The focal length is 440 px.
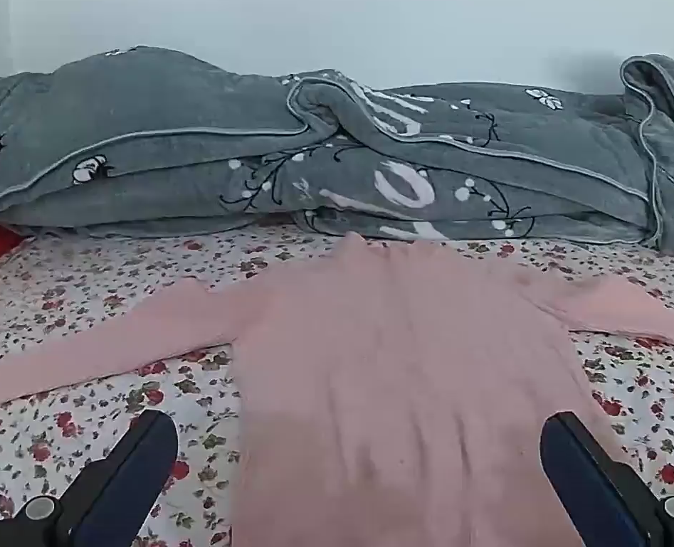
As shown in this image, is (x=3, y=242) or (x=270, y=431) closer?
(x=270, y=431)

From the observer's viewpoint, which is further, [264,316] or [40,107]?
[40,107]

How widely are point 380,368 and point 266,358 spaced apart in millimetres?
115

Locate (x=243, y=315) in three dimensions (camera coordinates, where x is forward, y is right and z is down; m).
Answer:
(0.506, -0.110, 0.049)

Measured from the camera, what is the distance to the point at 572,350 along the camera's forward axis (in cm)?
41.9

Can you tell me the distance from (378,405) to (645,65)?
2.570 feet

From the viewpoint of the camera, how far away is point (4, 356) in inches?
17.37

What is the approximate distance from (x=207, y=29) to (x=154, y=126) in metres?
0.41

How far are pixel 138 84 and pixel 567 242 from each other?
0.78 meters

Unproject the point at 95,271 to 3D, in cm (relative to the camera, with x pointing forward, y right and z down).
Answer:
(63.3, -39.1, -0.6)

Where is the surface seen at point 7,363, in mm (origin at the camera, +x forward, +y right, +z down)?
(422, -411, 105)

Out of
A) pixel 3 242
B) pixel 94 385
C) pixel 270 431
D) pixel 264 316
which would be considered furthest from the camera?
pixel 3 242

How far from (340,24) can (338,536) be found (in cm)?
94.0

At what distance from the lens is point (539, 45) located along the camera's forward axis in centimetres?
82.9

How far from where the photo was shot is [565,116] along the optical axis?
0.75 meters

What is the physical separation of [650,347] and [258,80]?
2.456 ft

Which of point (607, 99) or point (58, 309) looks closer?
point (58, 309)

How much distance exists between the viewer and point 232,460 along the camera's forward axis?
0.33m

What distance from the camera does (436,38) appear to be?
0.85 metres

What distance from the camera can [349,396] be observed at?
38.2 cm

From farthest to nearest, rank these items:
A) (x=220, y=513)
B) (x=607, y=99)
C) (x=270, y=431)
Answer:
1. (x=607, y=99)
2. (x=270, y=431)
3. (x=220, y=513)

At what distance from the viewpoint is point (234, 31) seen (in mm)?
872

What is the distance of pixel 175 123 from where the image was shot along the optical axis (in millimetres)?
637
